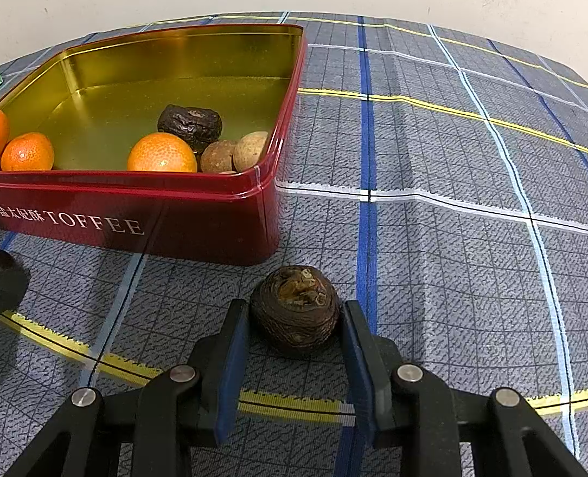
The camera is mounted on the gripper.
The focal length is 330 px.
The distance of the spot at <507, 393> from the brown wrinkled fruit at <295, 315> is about 72 mm.
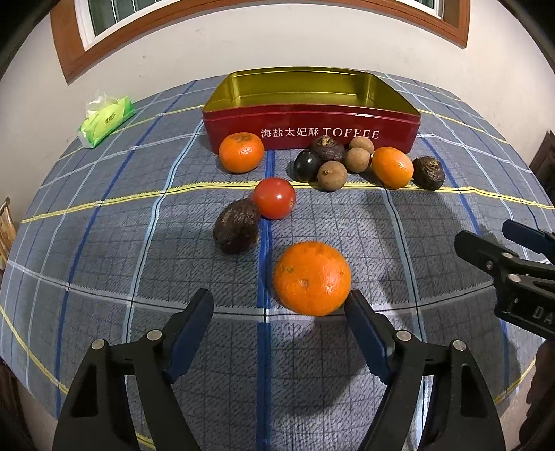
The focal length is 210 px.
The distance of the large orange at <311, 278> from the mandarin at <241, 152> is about 123 mm.
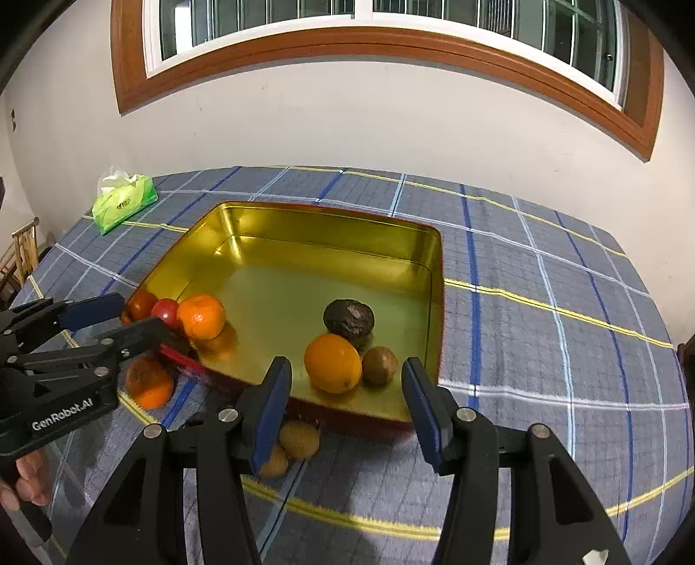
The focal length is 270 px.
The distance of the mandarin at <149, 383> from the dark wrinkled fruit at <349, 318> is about 154 mm.
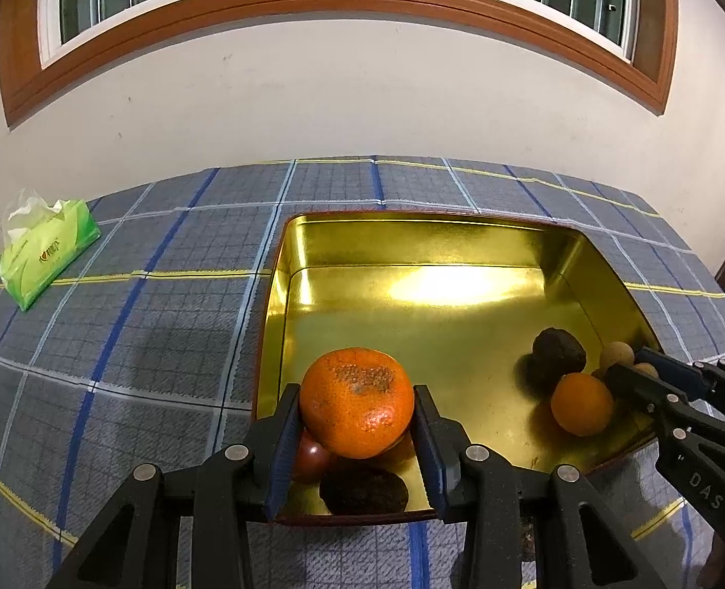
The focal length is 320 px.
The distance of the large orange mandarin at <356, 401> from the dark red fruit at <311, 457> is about 46 mm.
